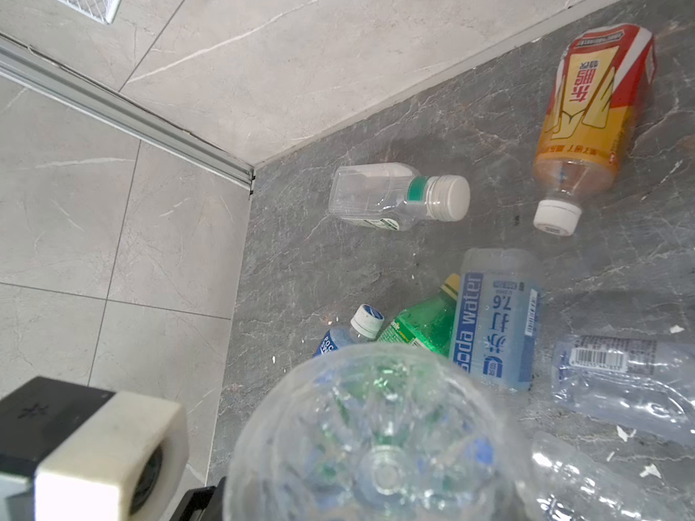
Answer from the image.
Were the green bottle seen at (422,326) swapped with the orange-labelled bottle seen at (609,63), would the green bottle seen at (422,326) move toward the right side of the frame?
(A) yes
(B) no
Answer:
A
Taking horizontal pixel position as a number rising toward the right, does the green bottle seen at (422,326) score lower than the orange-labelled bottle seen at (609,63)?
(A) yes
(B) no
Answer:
A
